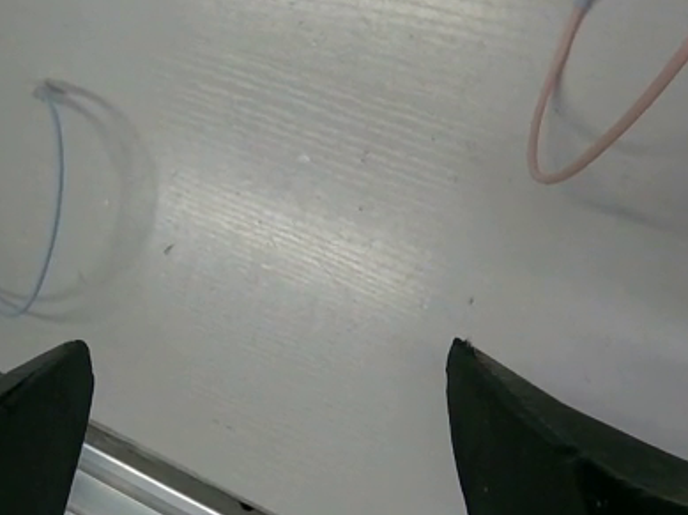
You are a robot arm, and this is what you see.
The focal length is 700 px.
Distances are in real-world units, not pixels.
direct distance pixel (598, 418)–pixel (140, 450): 23 cm
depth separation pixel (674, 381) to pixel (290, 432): 6 cm
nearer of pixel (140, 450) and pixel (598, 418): Pixel (598, 418)
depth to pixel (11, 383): 11 cm
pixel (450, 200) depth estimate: 29 cm
